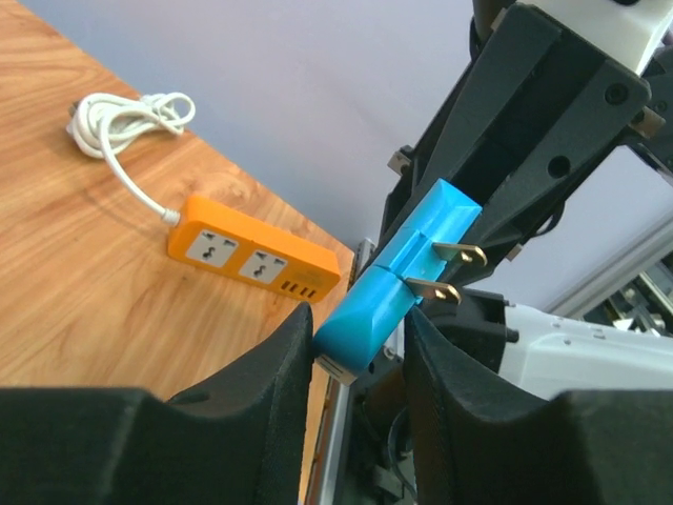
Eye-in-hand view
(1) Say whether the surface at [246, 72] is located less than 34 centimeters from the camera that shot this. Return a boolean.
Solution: false
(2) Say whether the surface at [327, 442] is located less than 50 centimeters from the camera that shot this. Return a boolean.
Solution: true
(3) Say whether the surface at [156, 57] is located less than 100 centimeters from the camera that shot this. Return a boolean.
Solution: true
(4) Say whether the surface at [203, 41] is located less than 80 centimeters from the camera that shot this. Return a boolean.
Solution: true
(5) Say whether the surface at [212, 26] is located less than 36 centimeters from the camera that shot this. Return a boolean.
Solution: false
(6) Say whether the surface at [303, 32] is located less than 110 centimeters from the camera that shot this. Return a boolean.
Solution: true
